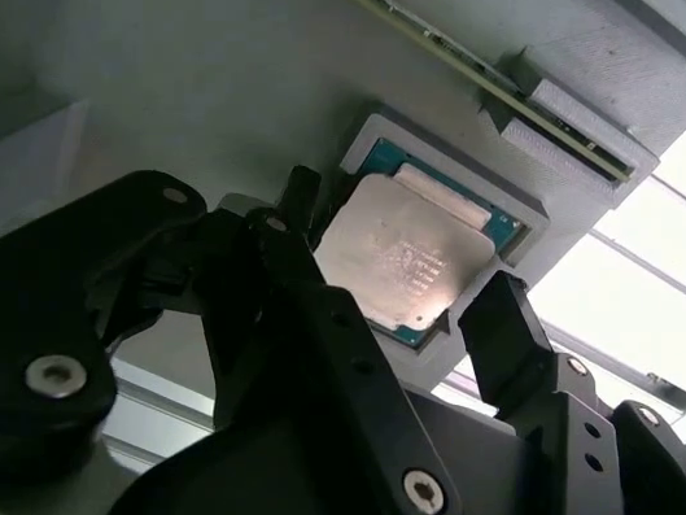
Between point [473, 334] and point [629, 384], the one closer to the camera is point [473, 334].
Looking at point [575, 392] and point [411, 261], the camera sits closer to point [575, 392].
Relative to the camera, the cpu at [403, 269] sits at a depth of 147mm.
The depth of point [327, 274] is 150mm.
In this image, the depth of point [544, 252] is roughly 154mm.
